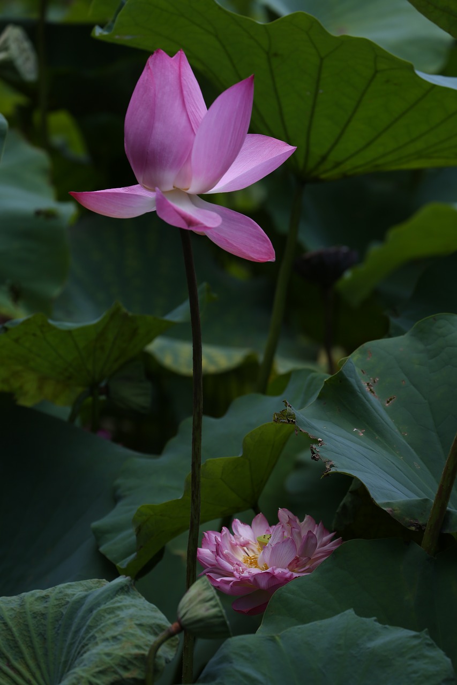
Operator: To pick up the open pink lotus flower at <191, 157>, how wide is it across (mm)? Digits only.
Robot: 173
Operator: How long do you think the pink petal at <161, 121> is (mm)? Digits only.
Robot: 104
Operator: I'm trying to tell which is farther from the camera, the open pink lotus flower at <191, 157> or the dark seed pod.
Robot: dark seed pod
